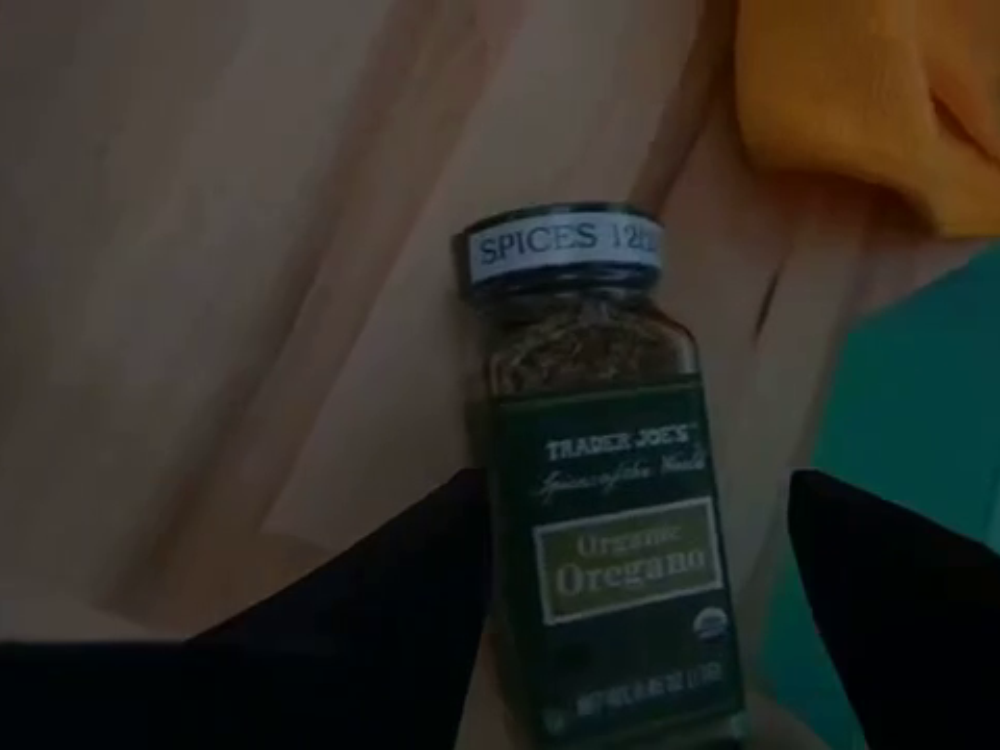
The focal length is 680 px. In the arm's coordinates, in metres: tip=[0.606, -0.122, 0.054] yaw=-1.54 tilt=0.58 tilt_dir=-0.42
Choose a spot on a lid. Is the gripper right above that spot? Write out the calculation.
Lid: at (584, 242)
Spot straight below the gripper: (636, 493)
Offset right in the picture ≈ -0.009 m
Offset up in the picture ≈ 0.045 m
Picture right, in the arm's axes = (cos(yaw), sin(yaw)) = (cos(-1.54), sin(-1.54)) = (0.031, -1.000)
Picture up, in the arm's axes = (-sin(yaw), cos(yaw)) = (1.000, 0.031)
Move = offset right · picture right + offset up · picture up = -0.009 · (0.031, -1.000) + 0.045 · (1.000, 0.031) = (0.045, 0.010) m
Goal = tip + move = (0.606, -0.122) + (0.045, 0.010) = (0.651, -0.112) m
Distance to move = √(0.045² + 0.010²) = 0.046 m
Lined up (within 0.02 m)? 0.046 ≥ 0.02, so no
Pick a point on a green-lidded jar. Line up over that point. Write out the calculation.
Green-lidded jar: at (611, 611)
Spot straight below the gripper: (636, 493)
Offset right in the picture ≈ -0.005 m
Offset up in the picture ≈ -0.019 m
Picture right, in the arm's axes = (cos(yaw), sin(yaw)) = (cos(-1.54), sin(-1.54)) = (0.031, -1.000)
Picture up, in the arm's axes = (-sin(yaw), cos(yaw)) = (1.000, 0.031)
Move = offset right · picture right + offset up · picture up = -0.005 · (0.031, -1.000) + (-0.019) · (1.000, 0.031) = (-0.019, 0.004) m
Goal = tip + move = (0.606, -0.122) + (-0.019, 0.004) = (0.587, -0.118) m
Distance to move = √((-0.019)² + 0.004²) = 0.019 m
Already lined up (within 0.02 m)? 0.019 < 0.02, so yes
